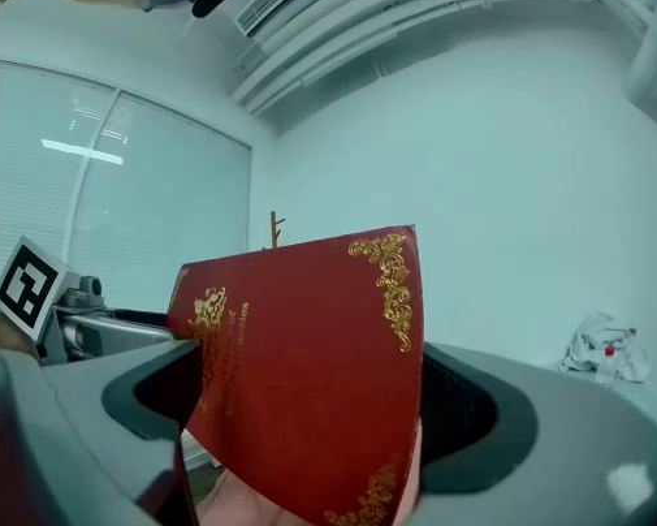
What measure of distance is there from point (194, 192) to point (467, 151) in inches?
62.17

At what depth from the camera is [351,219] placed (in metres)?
1.197

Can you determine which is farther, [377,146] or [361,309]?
[377,146]

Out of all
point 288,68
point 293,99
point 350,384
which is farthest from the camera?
point 293,99

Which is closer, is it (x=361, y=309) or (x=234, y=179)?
(x=361, y=309)

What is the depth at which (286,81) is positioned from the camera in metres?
1.109

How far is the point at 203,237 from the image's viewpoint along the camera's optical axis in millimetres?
1061

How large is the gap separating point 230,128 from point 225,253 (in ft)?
3.262

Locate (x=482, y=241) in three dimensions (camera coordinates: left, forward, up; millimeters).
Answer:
(-729, 815, 91)

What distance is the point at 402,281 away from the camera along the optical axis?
3.90 inches

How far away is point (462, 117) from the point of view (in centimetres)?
82.2

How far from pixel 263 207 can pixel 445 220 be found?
126.3 cm

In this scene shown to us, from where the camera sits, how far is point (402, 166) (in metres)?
1.024

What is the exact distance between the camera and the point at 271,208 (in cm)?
154.0

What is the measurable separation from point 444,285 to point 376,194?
62.1 centimetres

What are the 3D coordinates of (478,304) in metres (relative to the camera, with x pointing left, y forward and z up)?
(-0.705, 0.817, -0.199)

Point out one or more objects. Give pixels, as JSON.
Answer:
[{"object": "book", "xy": [308, 379]}]

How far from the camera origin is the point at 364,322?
0.097 m
